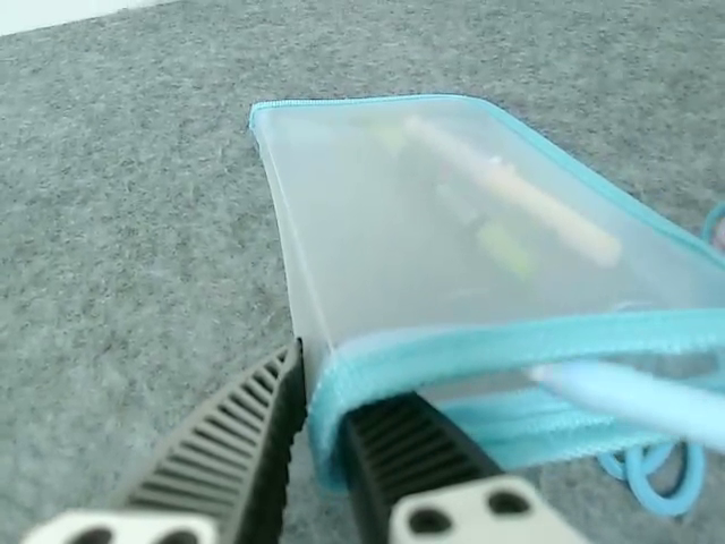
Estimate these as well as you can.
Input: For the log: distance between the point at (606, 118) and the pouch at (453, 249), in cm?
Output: about 11.4 cm
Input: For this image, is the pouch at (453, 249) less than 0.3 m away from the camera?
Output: yes
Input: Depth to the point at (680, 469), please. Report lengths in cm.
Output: about 16.6 cm
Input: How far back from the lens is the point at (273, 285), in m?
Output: about 0.208 m
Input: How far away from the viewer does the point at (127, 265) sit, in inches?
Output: about 8.5 in
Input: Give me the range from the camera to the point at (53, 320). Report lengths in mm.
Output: about 204 mm
